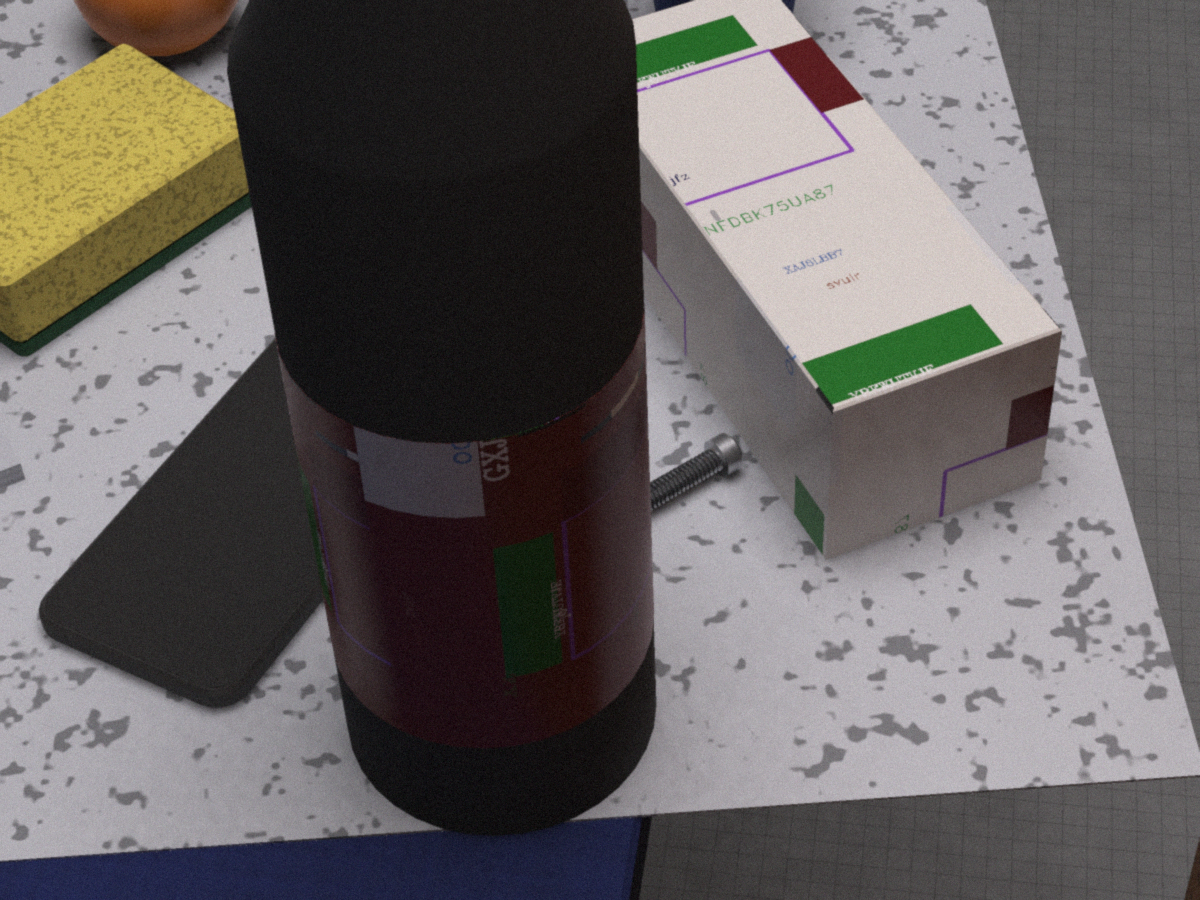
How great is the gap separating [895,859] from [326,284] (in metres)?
1.134

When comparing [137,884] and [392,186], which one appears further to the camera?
[137,884]

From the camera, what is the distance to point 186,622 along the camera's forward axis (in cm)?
70.7

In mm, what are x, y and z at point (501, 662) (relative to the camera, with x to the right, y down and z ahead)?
(-25, 53, 608)

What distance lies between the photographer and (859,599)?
715 millimetres

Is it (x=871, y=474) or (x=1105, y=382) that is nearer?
(x=871, y=474)

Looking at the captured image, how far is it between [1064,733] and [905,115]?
274 mm

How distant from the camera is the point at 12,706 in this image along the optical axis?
2.292 ft

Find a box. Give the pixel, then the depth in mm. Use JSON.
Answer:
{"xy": [829, 282], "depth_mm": 714}

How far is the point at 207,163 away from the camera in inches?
32.13

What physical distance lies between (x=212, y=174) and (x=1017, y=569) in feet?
0.990

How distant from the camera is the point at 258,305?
0.811 metres

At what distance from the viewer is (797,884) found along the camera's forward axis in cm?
157.7

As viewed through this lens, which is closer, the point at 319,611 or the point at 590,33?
the point at 590,33

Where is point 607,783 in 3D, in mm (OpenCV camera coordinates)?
(2, 91, 665)

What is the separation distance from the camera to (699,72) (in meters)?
0.784

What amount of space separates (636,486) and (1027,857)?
105.2 centimetres

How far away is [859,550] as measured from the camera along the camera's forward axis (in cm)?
72.8
